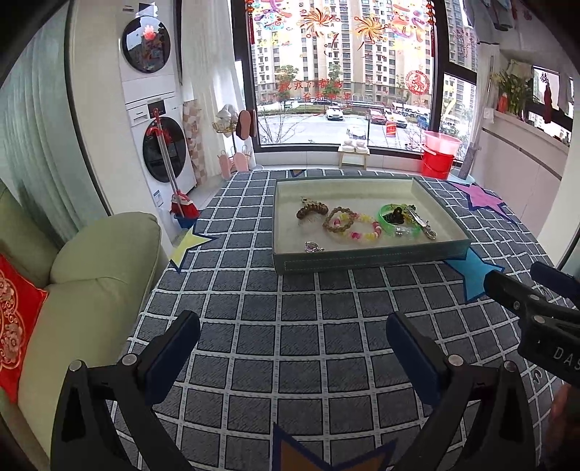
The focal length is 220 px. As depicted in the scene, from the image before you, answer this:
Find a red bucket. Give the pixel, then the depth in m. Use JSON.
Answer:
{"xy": [437, 159], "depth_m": 1.507}

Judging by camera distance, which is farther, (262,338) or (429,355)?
(262,338)

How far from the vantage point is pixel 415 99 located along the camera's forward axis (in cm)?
148.5

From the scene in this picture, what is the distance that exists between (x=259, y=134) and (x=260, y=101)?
33.1cm

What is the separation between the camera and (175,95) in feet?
4.084

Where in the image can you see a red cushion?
(18,319)

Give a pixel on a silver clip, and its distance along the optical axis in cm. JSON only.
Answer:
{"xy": [420, 221], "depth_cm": 31.2}

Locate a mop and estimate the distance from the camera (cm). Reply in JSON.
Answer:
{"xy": [181, 206], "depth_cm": 123.8}

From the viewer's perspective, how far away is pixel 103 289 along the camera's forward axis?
1.171ft

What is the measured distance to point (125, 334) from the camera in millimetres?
335

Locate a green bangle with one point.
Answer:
[394, 229]

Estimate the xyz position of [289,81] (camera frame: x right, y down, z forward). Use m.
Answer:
(-0.029, -1.475, 1.587)

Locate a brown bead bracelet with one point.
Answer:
[339, 219]

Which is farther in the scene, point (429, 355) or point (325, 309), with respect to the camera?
point (325, 309)

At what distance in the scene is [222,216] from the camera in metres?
0.381

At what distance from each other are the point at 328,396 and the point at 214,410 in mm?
101

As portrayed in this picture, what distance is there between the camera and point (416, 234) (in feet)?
0.999

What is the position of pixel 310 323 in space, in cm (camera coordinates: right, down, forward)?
(1.8, 7.7, 21.8)

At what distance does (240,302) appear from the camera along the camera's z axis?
0.242 m

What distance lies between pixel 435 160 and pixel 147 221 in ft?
6.648

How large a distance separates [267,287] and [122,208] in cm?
87.2

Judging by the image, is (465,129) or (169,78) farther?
(465,129)

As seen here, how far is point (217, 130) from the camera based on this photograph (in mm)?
1610
